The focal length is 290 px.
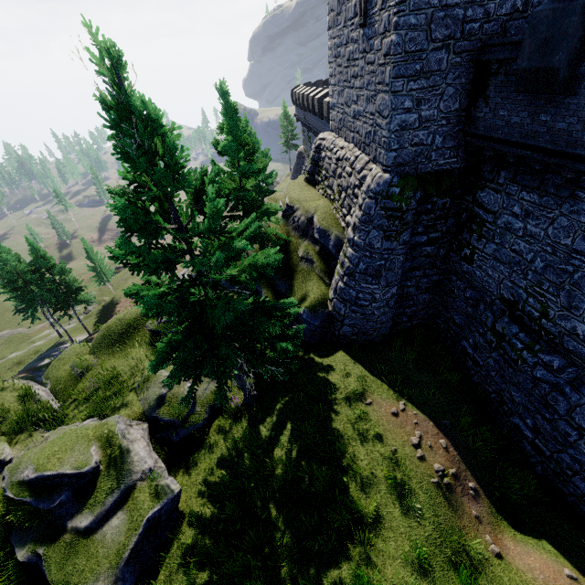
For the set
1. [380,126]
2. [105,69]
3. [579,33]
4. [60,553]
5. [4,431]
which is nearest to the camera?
[105,69]

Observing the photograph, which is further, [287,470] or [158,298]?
[287,470]

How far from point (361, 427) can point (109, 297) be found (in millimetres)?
52065

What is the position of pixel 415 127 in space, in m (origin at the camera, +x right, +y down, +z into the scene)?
(4.62, -6.20, 10.99)

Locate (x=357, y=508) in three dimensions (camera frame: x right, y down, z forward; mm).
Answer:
(2048, 6773, 9164)

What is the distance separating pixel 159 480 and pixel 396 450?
845 centimetres

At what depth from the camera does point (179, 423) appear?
1246 cm

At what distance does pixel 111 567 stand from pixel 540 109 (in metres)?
18.1

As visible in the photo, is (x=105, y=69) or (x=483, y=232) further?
(x=483, y=232)

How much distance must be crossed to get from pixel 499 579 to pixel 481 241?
432 inches

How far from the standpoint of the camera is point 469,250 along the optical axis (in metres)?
13.0

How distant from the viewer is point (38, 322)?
52.6 meters

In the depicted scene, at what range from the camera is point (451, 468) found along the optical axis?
981 cm

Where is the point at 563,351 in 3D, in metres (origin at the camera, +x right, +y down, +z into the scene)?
(9.08, 1.98, 9.80)

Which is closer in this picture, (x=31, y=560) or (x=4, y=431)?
(x=31, y=560)

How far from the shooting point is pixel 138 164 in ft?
20.1

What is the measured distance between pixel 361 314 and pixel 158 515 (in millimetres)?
10912

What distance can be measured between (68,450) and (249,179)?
14.5m

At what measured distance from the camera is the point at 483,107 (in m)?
10.1

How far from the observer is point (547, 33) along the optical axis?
732 centimetres

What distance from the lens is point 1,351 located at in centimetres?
4678

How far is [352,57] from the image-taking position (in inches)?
529

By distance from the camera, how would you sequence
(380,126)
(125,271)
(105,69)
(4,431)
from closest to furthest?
(105,69)
(380,126)
(4,431)
(125,271)
